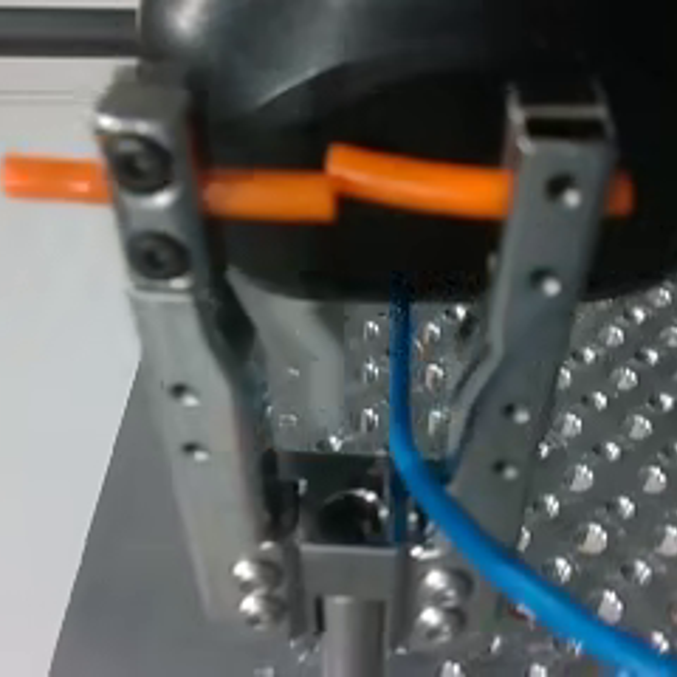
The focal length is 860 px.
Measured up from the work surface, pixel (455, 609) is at 11 cm.
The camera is 19 cm above the work surface.
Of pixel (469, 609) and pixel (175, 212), pixel (175, 212) is higher.
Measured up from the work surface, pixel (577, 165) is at 16 cm.
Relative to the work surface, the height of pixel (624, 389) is 0 cm.
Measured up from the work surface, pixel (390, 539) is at 12 cm.
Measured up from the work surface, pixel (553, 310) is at 15 cm.
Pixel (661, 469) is 0 cm above the work surface.
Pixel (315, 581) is 11 cm above the work surface.
